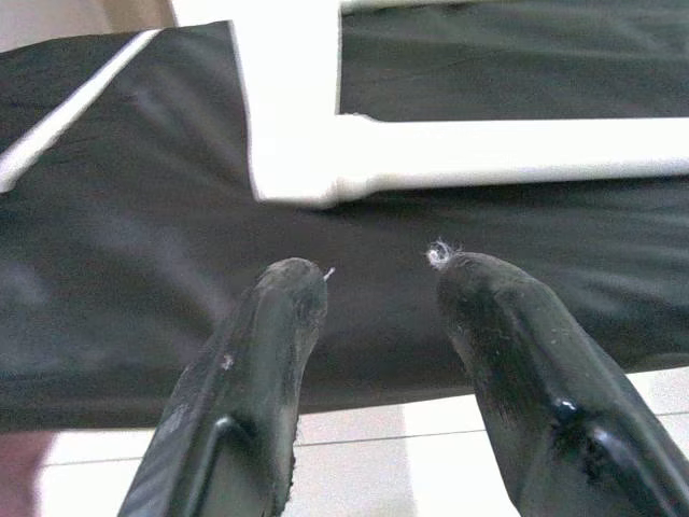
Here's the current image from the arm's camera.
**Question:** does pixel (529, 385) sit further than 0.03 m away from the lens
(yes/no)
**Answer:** Yes.

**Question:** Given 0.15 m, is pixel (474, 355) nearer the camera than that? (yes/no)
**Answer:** Yes.

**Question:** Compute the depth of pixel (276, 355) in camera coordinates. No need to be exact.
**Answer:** The estimated depth of pixel (276, 355) from the camera is 0.07 m.

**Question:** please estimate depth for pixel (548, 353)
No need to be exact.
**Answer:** Pixel (548, 353) lies at roughly 0.06 m from the camera.

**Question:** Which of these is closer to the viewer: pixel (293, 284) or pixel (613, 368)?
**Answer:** Between pixel (293, 284) and pixel (613, 368), the one that comes first in depth is pixel (613, 368).

